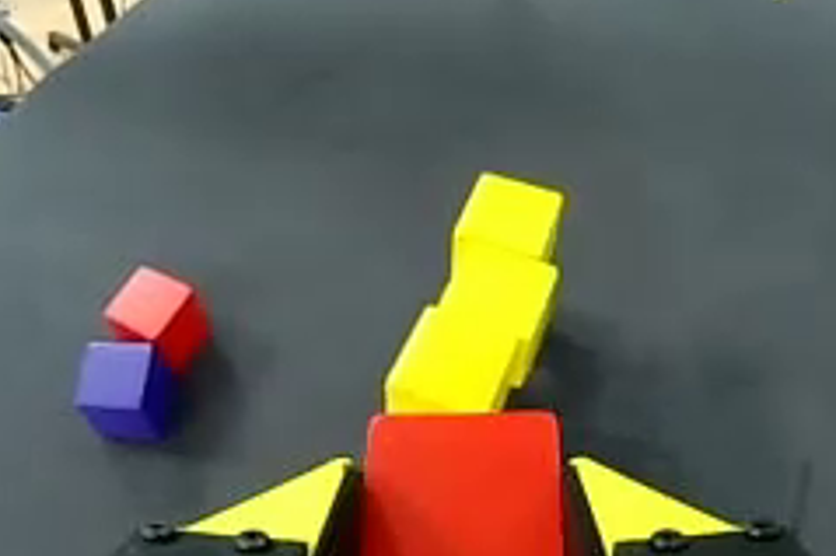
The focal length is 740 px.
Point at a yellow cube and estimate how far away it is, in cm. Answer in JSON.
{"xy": [452, 368], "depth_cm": 20.7}
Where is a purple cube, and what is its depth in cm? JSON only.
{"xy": [127, 386], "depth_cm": 25.6}
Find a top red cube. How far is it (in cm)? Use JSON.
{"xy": [159, 312], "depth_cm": 28.2}
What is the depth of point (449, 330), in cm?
21.6
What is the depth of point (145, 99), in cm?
42.3
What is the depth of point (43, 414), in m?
0.27
